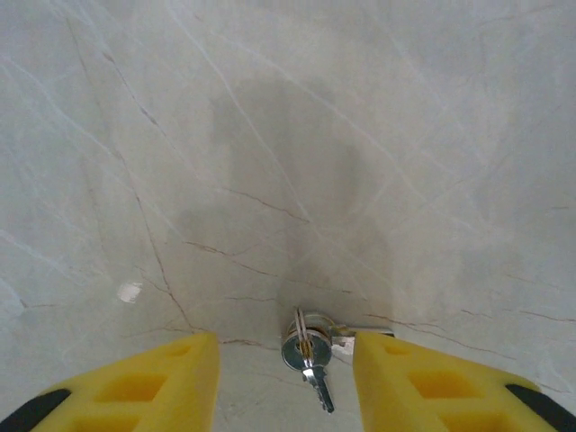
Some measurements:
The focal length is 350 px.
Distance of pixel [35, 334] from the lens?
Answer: Roughly 9.8 centimetres
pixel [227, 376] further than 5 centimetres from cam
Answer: Yes
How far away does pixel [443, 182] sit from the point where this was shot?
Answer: Roughly 9.1 centimetres
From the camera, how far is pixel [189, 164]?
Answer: Roughly 8.8 centimetres
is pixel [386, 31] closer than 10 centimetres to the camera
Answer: Yes
